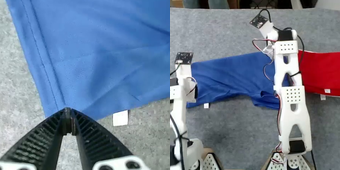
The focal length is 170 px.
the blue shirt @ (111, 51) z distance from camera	15.3 centimetres.
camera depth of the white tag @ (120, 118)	16.6 centimetres.
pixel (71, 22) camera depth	14.9 centimetres.
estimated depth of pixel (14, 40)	15.3 centimetres.
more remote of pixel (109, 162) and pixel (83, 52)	Pixel (83, 52).
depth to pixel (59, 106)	15.8 centimetres.
